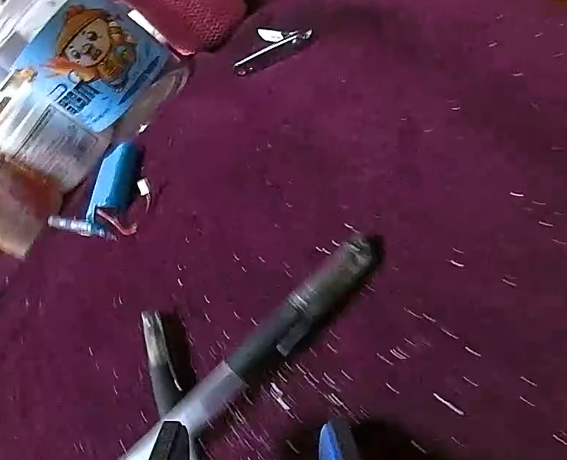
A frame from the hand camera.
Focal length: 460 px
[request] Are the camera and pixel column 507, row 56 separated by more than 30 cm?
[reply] no
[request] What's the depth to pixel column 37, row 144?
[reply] 37.0 cm
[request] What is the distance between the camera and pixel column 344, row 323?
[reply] 14.5 cm
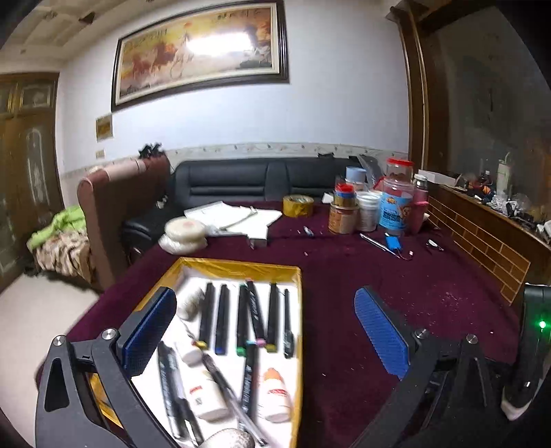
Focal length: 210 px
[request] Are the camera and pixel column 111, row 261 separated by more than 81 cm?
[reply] yes
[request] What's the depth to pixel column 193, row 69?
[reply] 151.7 cm
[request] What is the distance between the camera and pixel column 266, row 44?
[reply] 139.9 cm
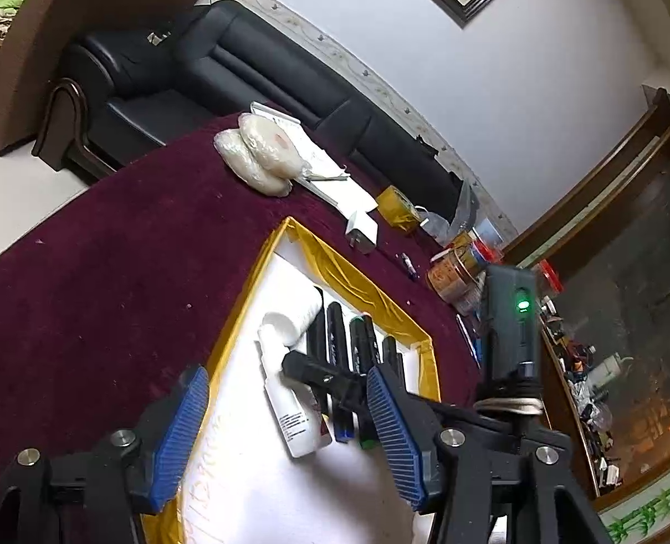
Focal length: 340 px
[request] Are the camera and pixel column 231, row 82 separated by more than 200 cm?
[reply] no
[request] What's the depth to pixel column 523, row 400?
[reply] 13.5 cm
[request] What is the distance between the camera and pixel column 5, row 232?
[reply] 69.4 cm
